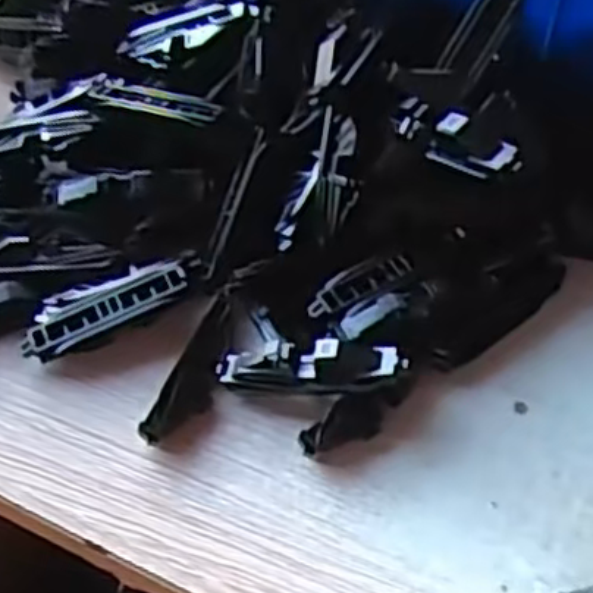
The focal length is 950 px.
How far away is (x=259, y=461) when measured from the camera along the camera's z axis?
401mm

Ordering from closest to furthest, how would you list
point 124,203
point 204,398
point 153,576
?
point 153,576 → point 204,398 → point 124,203

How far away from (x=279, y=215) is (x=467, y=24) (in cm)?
11.8

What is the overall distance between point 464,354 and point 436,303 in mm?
27

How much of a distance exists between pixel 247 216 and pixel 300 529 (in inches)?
5.66

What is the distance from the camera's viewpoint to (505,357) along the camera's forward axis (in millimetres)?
428

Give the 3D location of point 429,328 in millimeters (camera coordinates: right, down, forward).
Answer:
(58, 14, 417)

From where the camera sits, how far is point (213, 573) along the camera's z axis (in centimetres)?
37.2

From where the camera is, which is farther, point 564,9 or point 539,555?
point 564,9

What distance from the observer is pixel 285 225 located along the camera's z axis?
0.438 meters

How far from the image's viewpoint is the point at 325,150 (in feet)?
1.437

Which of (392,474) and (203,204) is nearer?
(392,474)

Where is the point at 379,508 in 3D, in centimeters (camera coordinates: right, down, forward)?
(3.4, 8.8, 38.7)

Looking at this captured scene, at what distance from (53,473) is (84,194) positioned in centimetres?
13.7

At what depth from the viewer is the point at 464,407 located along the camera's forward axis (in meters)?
0.414

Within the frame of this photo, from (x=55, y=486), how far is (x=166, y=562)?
6.2cm

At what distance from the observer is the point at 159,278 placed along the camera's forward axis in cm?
43.5

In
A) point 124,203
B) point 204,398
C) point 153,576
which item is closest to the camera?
point 153,576

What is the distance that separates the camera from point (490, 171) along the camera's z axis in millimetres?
403

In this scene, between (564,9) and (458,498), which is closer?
(458,498)

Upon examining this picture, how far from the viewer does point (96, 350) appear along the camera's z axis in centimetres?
43.0

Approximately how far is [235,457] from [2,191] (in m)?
0.185

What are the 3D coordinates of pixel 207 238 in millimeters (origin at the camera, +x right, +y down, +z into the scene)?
(-42, -27, 453)
